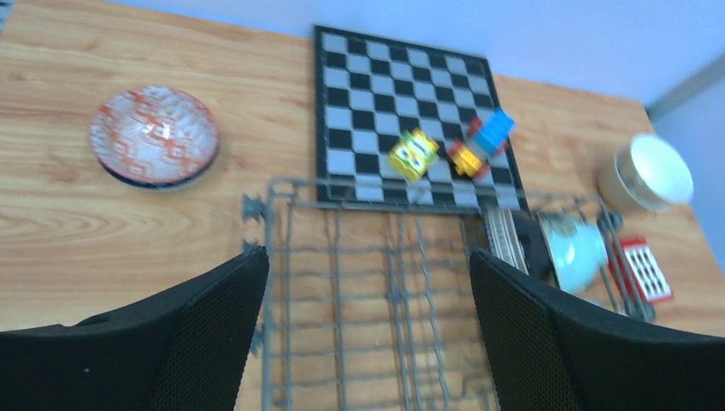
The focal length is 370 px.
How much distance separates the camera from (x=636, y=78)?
736 millimetres

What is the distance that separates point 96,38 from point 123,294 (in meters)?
0.350

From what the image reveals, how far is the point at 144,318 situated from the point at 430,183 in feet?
1.518

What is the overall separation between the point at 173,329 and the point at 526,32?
70.5 cm

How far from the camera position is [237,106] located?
50.2 centimetres

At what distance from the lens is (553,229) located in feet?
1.453

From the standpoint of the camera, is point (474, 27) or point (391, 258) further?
point (474, 27)

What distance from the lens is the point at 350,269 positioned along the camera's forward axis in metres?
0.450

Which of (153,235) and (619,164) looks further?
(619,164)

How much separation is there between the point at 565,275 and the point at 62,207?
56.6cm

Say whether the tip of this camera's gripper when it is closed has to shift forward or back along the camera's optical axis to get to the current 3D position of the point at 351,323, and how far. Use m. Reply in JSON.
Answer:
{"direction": "forward", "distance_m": 0.273}

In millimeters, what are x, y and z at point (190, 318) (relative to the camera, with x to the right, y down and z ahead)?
(-41, 25, 85)

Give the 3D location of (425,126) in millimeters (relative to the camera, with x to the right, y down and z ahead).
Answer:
(85, -125, 558)

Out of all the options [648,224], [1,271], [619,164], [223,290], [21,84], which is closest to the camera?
[223,290]

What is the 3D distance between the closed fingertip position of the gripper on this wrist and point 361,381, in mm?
303

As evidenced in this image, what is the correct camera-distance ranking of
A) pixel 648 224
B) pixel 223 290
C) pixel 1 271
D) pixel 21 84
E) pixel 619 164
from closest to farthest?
1. pixel 223 290
2. pixel 1 271
3. pixel 21 84
4. pixel 619 164
5. pixel 648 224

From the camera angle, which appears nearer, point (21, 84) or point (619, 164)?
point (21, 84)

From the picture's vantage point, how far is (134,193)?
1.367 feet

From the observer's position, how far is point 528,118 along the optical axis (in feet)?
2.192

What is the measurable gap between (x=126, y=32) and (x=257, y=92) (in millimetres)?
194

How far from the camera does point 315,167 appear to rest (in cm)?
49.6

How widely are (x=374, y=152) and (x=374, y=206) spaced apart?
0.083 metres

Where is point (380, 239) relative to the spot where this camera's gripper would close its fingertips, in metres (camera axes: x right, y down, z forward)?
(0.016, 0.020, 0.328)

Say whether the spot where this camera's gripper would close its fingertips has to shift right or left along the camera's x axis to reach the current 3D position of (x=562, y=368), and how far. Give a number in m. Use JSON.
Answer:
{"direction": "right", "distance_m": 0.041}

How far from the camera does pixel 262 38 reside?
56.5 cm

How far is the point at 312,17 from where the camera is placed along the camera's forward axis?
56.8 centimetres

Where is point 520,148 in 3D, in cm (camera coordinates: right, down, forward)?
(25.8, -10.3, 62.8)
